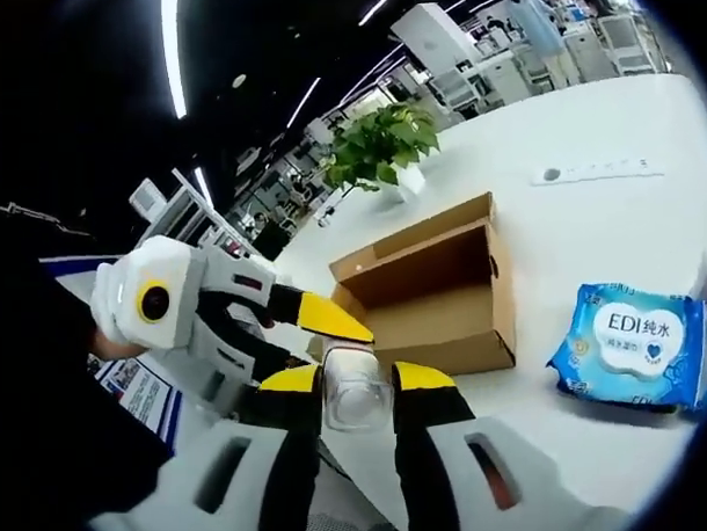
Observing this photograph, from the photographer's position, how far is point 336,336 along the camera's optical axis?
0.135 m

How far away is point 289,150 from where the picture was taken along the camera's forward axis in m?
5.263

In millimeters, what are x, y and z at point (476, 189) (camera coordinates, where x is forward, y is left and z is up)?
(490, -282, 172)

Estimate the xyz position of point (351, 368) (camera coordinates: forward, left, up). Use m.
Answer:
(0.114, 0.001, -0.051)

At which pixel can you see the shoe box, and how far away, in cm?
[443, 289], 37.4 cm

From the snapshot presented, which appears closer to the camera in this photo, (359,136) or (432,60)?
(359,136)

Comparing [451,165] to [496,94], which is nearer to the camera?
[451,165]

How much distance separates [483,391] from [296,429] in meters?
0.245

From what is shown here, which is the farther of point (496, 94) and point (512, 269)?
point (496, 94)

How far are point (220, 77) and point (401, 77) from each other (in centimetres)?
414.8

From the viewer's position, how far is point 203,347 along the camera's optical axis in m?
0.149

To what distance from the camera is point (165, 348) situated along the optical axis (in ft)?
0.398

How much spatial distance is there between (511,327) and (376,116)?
61.0cm

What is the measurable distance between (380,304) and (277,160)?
5.776m

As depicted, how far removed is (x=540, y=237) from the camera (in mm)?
285

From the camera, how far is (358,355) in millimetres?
125

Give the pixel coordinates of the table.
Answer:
(587,234)

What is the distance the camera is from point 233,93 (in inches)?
106.86

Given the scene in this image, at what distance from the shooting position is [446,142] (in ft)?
2.794
